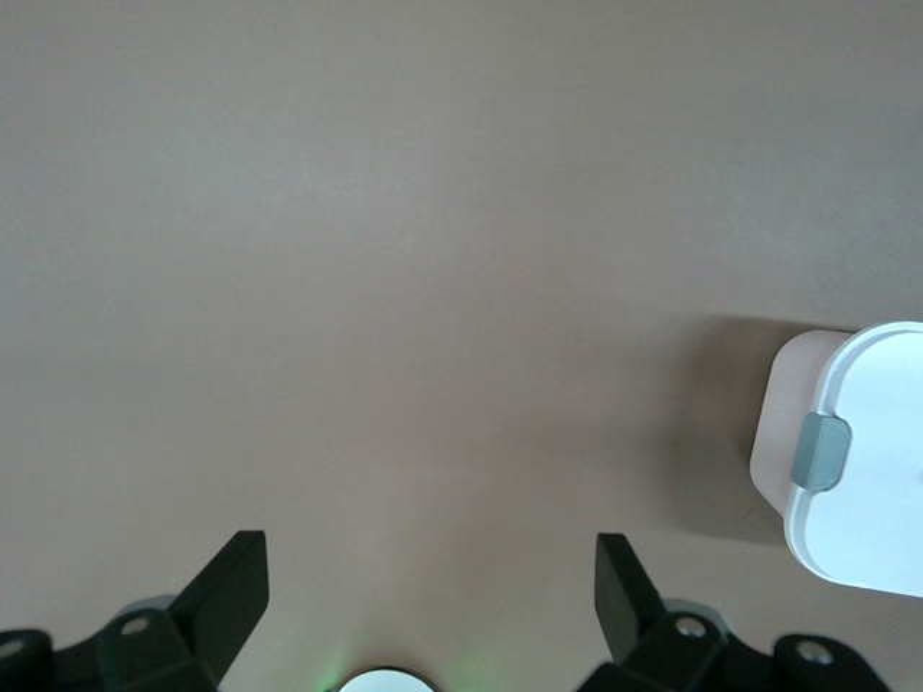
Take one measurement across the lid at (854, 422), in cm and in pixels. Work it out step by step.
Physical size ≈ 21.8 cm
Endpoints: (854, 336), (854, 584)
Size in the image = 584 − 336 = 248 px
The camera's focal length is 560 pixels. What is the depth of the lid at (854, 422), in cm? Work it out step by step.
Depth = focal length × physical size / size in the image = 560 × 21.8 / 248 = 49.2 cm
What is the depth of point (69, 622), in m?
0.69
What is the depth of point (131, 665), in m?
0.09
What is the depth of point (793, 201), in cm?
57.8
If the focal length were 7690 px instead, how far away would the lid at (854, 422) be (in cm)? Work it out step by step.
Depth = focal length × physical size / size in the image = 7690 × 21.8 / 248 = 676.0 cm
